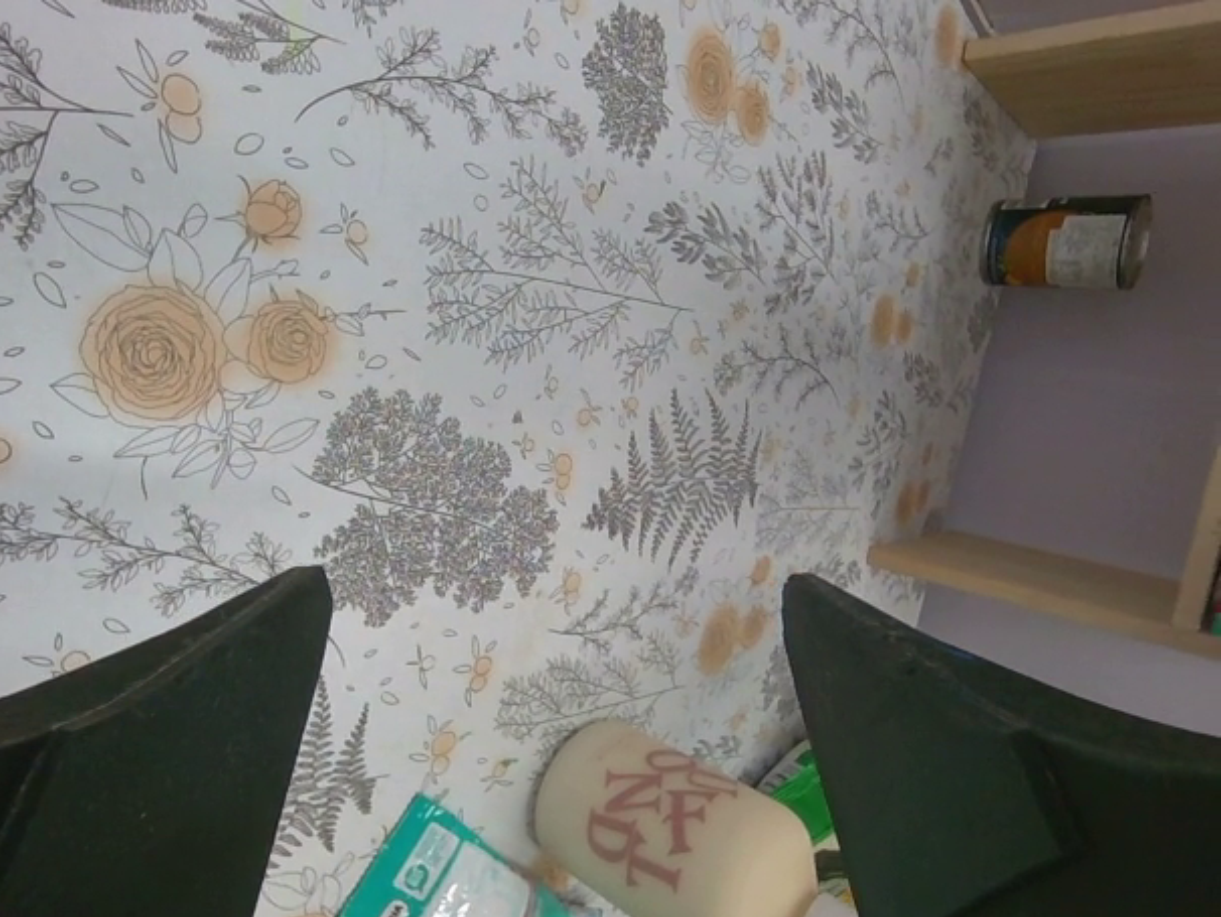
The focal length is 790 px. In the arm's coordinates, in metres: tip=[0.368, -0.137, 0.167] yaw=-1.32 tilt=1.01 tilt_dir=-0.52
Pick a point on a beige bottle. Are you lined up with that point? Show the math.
Beige bottle: at (686, 847)
Going straight down, the gripper lands at: (211, 476)
Gap right in the picture ~ 0.148 m
Gap up in the picture ~ -0.171 m
Picture right, in the arm's axes = (cos(yaw), sin(yaw)) = (cos(-1.32), sin(-1.32)) = (0.248, -0.969)
Picture up, in the arm's axes = (-sin(yaw), cos(yaw)) = (0.969, 0.248)
Move = gap right * picture right + gap up * picture up = 0.148 * (0.248, -0.969) + (-0.171) * (0.969, 0.248) = (-0.129, -0.186) m
New position = tip + move = (0.368, -0.137) + (-0.129, -0.186) = (0.239, -0.323) m
Length of the move = sqrt((-0.129)**2 + (-0.186)**2) = 0.226 m
Lined up (within 0.02 m)? 0.226 >= 0.02, so no
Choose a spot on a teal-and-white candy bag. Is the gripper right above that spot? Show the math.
Teal-and-white candy bag: at (440, 901)
Going straight down, the gripper lands at: (211, 476)
Gap right in the picture ~ 0.074 m
Gap up in the picture ~ -0.194 m
Picture right, in the arm's axes = (cos(yaw), sin(yaw)) = (cos(-1.32), sin(-1.32)) = (0.248, -0.969)
Picture up, in the arm's axes = (-sin(yaw), cos(yaw)) = (0.969, 0.248)
Move = gap right * picture right + gap up * picture up = 0.074 * (0.248, -0.969) + (-0.194) * (0.969, 0.248) = (-0.170, -0.120) m
New position = tip + move = (0.368, -0.137) + (-0.170, -0.120) = (0.198, -0.257) m
Length of the move = sqrt((-0.170)**2 + (-0.120)**2) = 0.208 m
Lined up (within 0.02 m)? 0.208 >= 0.02, so no
